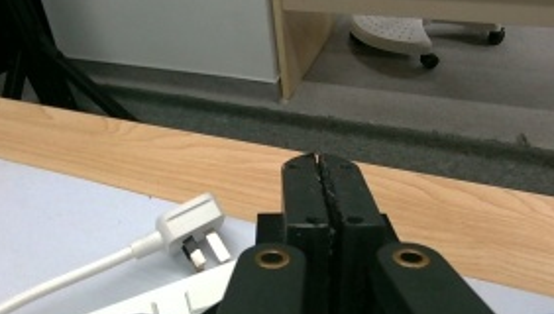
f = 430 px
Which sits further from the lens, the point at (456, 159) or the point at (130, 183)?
point at (456, 159)
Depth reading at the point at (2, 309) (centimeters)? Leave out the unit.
21.4
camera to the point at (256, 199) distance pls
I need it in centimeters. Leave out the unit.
31.9
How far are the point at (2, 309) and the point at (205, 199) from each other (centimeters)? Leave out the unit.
11.5
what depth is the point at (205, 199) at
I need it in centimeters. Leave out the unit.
24.0
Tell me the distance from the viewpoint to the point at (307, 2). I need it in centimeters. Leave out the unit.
129.6
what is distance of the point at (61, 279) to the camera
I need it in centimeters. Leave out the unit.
22.0
